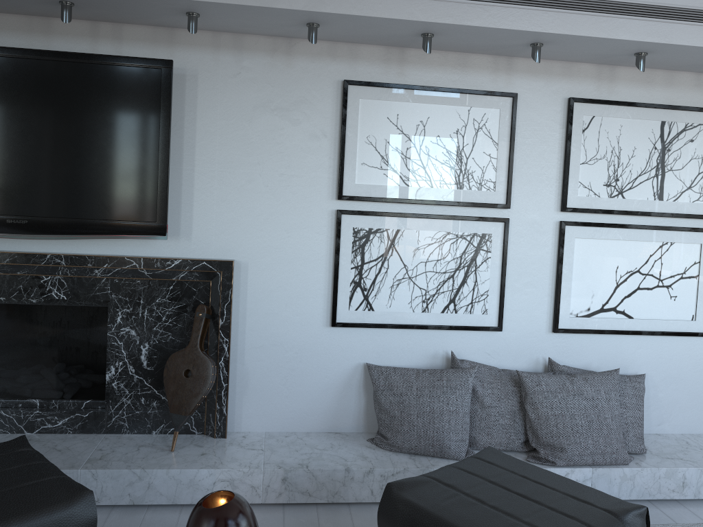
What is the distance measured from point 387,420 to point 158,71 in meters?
1.73

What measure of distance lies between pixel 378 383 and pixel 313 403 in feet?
1.04

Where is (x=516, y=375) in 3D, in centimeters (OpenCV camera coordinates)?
(74, 61, 272)

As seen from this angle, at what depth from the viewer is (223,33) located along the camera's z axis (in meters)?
2.59

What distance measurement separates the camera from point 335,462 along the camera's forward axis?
2422 mm

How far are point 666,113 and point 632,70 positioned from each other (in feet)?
0.85

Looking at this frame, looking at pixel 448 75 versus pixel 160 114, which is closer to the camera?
pixel 160 114

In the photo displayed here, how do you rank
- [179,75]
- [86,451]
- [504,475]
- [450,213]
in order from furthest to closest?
1. [450,213]
2. [179,75]
3. [86,451]
4. [504,475]

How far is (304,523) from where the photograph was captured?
7.35ft

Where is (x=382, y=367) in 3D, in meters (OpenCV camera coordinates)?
(0.14, 0.57, 2.70)

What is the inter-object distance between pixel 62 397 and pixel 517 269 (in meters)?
2.09

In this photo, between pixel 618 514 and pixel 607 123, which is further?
pixel 607 123

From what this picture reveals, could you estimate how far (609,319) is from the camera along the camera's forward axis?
2.86 m

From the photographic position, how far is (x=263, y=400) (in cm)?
270

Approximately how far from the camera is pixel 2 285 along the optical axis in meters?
2.51

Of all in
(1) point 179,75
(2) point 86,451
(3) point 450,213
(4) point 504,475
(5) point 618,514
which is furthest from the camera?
(3) point 450,213

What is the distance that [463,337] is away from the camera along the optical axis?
2800 millimetres

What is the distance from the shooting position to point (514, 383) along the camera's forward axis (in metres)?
2.68

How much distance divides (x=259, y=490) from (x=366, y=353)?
2.43 feet

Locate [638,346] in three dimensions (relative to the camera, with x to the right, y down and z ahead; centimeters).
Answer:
(137, 51, 291)

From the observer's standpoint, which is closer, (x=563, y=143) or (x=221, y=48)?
(x=221, y=48)

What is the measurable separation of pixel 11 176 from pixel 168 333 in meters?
0.89

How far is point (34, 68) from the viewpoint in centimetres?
240
